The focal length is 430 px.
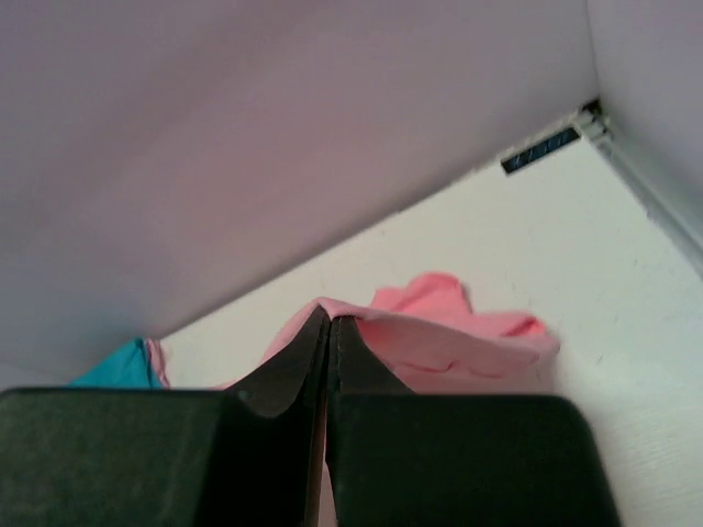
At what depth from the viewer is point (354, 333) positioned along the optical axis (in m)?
0.116

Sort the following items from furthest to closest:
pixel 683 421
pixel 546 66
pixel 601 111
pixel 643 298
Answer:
pixel 601 111 → pixel 546 66 → pixel 643 298 → pixel 683 421

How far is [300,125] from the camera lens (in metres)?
0.583

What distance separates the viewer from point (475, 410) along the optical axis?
0.109 feet

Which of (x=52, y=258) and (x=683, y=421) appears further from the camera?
(x=52, y=258)

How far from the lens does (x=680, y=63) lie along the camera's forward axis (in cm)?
40.1

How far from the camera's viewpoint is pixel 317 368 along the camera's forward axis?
3.72 inches

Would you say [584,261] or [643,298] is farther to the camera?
[584,261]

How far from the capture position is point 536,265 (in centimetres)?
54.1

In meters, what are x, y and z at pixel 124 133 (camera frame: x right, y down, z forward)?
(-0.294, -0.177, 0.551)

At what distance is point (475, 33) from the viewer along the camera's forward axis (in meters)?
0.524

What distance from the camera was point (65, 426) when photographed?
32mm

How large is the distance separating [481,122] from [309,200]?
0.932 ft

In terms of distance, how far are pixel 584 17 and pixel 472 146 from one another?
20.7 cm

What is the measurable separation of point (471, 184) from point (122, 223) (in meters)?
0.543

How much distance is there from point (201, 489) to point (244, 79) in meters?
0.566

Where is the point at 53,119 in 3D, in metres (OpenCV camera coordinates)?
(-0.367, -0.186, 0.523)

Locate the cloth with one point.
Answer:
[439, 329]
